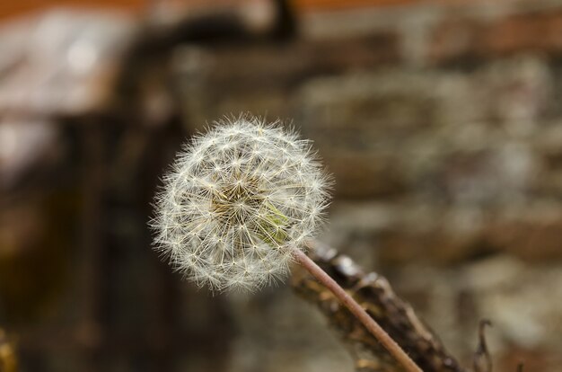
How wide should I open the fingers to get around the white dandelion puff at (241, 204)? About 40mm
Depth of the white dandelion puff at (241, 204) from the viewer? About 259mm
